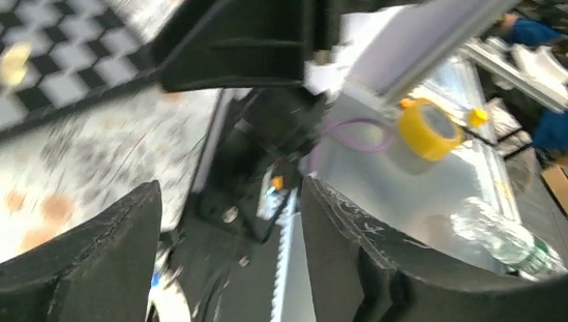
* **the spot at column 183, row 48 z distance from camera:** 220mm
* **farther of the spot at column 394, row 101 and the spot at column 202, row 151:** the spot at column 394, row 101
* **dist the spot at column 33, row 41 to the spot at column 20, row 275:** 487mm
